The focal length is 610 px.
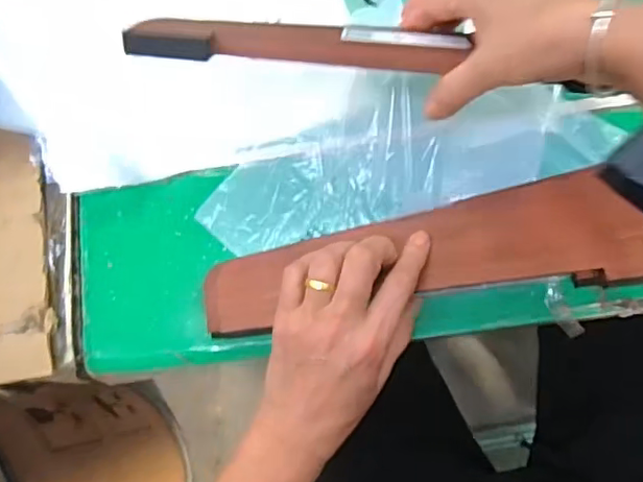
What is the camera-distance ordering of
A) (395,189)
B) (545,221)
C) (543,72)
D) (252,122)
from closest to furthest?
(543,72) < (545,221) < (395,189) < (252,122)

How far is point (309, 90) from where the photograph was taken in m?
0.525

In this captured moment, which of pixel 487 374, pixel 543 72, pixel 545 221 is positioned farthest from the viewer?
pixel 487 374

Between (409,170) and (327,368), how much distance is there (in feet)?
0.535

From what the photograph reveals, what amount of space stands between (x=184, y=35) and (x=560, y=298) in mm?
306

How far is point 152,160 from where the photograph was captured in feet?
1.629

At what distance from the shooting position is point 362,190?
1.508 feet

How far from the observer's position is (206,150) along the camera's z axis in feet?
1.673

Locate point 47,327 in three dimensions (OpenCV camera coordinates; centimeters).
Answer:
(-21.0, 6.6, 47.7)

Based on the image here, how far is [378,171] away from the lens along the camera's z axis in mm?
456

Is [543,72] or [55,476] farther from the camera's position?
[55,476]

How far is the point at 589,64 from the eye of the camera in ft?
1.000

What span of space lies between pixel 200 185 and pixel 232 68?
10.9cm

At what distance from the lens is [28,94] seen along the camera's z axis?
18.17 inches

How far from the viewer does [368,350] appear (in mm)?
376

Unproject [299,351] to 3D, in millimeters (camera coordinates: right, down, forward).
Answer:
(-14, 70, 389)

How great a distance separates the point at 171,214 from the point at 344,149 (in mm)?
146

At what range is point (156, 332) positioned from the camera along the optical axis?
472 millimetres

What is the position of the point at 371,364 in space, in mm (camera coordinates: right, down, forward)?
(31, 78, 381)

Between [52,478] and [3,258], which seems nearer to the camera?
[3,258]

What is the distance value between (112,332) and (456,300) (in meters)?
0.266

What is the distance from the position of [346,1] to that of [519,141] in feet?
0.578

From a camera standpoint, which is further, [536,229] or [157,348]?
[157,348]
